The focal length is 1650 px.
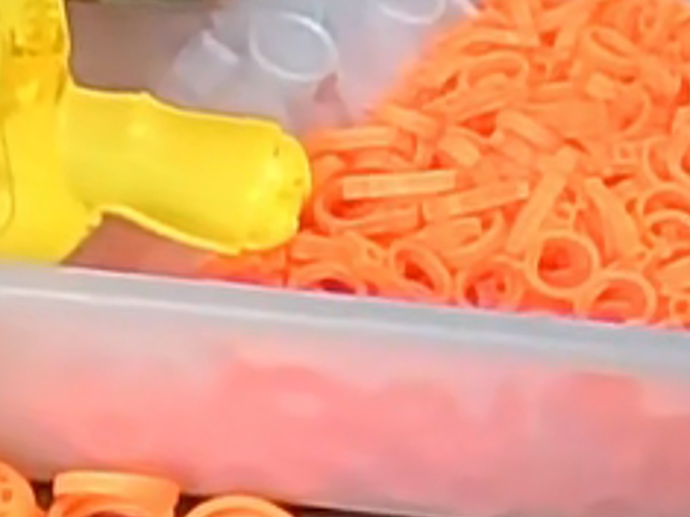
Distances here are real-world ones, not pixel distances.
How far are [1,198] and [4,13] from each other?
0.210 ft

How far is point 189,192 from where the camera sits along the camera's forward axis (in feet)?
1.607

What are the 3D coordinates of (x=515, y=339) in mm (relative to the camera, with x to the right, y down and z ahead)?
(43, 20, 412)

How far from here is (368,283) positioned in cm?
50.0

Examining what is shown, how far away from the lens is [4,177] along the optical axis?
48.5 centimetres

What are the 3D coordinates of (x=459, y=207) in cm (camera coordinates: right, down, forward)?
(3.5, -1.6, 50.6)

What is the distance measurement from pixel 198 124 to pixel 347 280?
65mm

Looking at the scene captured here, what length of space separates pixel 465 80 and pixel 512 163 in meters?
0.036

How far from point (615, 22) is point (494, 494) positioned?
0.186 m

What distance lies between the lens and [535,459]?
456 millimetres

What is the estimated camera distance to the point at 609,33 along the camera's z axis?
55.6cm

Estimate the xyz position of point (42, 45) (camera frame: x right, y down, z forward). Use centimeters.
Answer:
(-8.9, -6.3, 48.9)

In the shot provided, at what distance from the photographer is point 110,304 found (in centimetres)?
42.2

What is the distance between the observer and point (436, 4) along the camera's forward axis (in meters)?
0.591

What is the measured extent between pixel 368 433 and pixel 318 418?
0.014 m

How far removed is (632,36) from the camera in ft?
1.839

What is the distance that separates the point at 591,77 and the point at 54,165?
0.172 meters

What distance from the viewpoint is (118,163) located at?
0.487m
